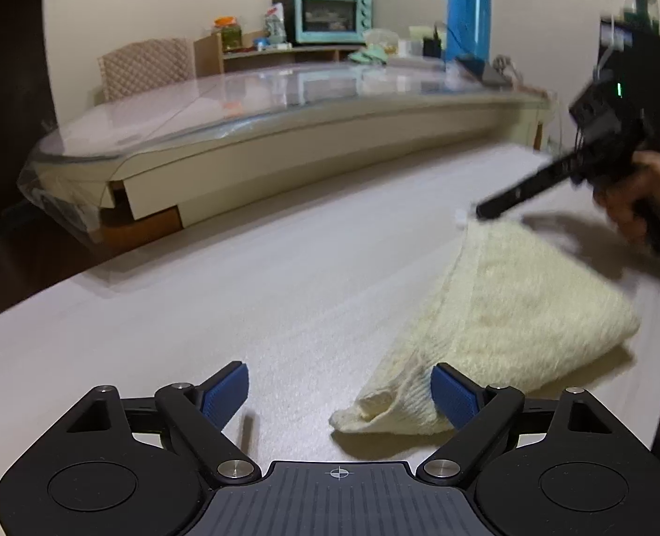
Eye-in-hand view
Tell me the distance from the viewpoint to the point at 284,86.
48.9 cm.

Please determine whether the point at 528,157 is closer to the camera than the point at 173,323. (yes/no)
No.

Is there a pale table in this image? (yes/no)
Yes.

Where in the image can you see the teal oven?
332,13

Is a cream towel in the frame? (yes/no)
Yes.

